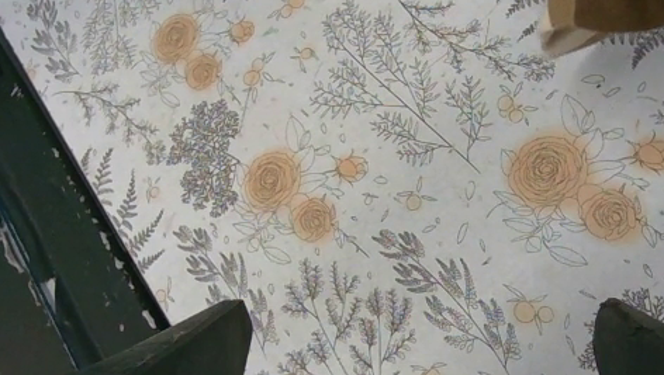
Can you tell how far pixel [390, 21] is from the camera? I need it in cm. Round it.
approximately 39 centimeters
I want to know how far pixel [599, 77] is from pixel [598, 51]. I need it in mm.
approximately 16 millimeters
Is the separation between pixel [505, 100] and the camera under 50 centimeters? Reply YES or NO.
YES
